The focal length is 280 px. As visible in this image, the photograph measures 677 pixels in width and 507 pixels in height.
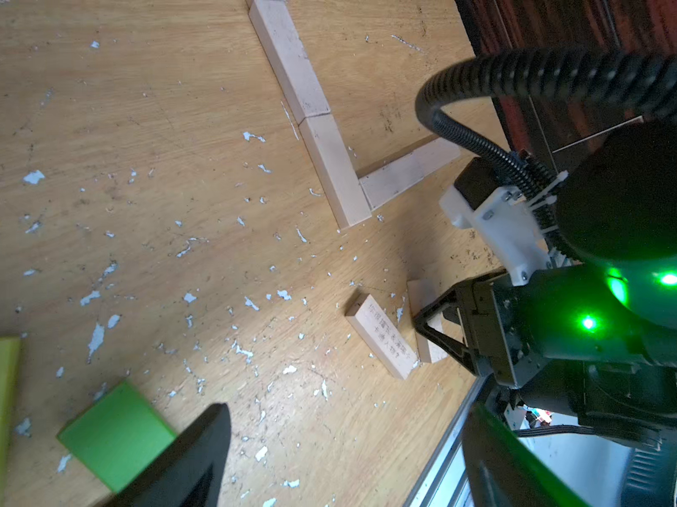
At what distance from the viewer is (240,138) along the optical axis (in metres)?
0.208

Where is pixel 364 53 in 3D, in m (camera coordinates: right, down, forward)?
(0.028, -0.200, 0.305)

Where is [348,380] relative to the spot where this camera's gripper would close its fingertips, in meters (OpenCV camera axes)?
(0.008, 0.044, 0.133)

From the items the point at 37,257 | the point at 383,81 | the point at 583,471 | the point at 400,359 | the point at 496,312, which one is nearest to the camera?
the point at 37,257

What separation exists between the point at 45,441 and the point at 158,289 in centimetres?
7.7

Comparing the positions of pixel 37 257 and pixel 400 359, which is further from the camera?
pixel 400 359

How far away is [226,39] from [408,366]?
0.285 meters

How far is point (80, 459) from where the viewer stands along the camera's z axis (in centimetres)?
12.6

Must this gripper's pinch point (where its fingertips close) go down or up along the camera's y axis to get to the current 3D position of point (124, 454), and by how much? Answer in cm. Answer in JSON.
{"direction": "down", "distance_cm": 3.8}

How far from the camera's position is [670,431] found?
0.733 ft

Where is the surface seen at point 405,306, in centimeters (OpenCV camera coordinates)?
(6.6, 4.8, 27.8)

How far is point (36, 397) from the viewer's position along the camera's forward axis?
13.1 cm

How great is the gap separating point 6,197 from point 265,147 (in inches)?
5.55

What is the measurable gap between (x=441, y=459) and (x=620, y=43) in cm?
55.5

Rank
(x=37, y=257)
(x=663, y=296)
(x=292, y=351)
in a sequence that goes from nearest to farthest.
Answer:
(x=663, y=296), (x=37, y=257), (x=292, y=351)

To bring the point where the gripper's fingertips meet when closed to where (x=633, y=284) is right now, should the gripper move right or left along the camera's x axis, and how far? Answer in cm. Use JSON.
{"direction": "right", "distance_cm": 11.2}

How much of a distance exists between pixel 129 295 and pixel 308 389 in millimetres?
128

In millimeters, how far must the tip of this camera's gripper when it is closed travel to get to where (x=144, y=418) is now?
109

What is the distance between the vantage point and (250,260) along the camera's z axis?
19.7cm

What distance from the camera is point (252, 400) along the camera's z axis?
0.602ft

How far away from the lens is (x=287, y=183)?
224mm

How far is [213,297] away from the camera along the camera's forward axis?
180 millimetres

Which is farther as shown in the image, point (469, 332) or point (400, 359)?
point (400, 359)

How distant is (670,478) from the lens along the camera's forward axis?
0.459 meters

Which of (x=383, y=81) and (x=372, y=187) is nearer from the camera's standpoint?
(x=372, y=187)

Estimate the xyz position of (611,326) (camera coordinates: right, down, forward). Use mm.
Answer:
(144, 36, 149)

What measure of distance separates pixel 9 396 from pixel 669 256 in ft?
0.848
